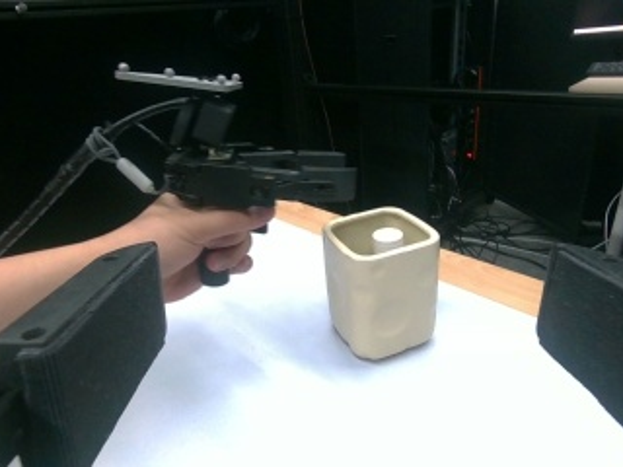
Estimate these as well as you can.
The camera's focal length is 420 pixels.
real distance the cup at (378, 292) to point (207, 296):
23.1 cm
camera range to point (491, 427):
30.2 cm
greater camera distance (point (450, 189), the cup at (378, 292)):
point (450, 189)
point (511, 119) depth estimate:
188.6 cm
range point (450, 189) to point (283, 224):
156.9 cm
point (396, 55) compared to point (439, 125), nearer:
point (396, 55)
